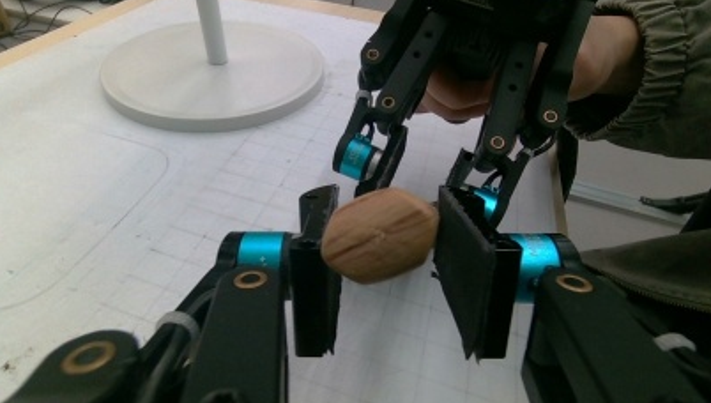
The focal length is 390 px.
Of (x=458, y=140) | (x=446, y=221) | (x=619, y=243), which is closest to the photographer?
(x=446, y=221)

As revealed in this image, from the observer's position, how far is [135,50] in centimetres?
37.6

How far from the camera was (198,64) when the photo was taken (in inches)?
14.46

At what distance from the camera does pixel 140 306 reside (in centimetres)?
20.3

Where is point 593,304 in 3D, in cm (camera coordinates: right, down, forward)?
(3.9, 1.7, 6.3)

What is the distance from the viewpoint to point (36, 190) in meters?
0.255

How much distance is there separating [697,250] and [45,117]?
55.8 cm

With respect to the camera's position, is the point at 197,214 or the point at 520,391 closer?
the point at 520,391

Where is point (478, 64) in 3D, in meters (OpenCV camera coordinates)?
(0.060, -0.068, 0.189)

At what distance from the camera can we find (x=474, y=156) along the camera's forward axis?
0.146m

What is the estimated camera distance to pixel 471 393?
18.6 cm

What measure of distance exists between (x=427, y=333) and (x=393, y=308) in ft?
0.073

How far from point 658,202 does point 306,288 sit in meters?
1.482

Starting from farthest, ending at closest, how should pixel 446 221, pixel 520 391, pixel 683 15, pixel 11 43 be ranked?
pixel 11 43 > pixel 683 15 > pixel 520 391 > pixel 446 221

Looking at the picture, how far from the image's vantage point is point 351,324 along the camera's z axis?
0.206 metres

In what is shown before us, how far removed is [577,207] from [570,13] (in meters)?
1.213

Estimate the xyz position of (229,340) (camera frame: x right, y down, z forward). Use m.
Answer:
(-0.018, 0.020, 0.054)

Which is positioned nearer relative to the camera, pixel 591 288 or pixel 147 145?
pixel 591 288

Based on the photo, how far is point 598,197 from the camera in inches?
48.08

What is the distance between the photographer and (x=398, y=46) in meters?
0.156

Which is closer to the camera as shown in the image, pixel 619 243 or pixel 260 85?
pixel 260 85

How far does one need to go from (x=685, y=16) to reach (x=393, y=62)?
192mm

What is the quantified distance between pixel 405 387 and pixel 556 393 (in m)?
0.132
